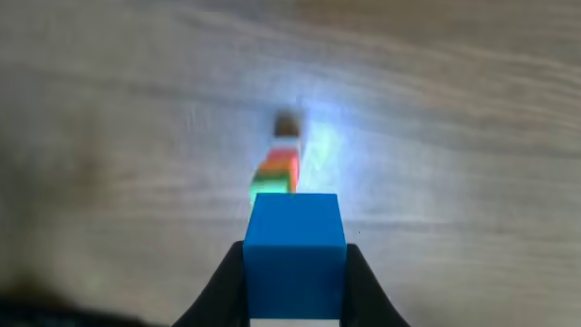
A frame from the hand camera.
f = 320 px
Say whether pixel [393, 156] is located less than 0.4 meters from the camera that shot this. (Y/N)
Y
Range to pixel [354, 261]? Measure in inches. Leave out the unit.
3.2
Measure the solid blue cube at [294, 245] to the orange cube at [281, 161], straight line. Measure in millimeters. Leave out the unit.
181
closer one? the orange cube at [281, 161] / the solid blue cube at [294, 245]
solid blue cube
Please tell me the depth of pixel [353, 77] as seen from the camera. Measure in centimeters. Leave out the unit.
28.1
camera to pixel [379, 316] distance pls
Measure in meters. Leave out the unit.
0.063
